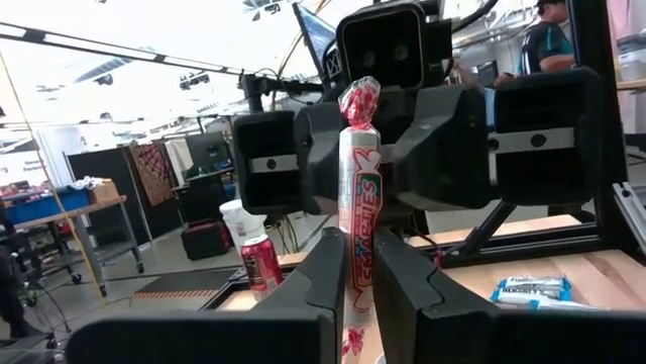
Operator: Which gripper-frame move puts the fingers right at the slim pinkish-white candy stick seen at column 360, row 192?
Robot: It needs 0.0 inches right, 0.7 inches up and 0.0 inches forward.
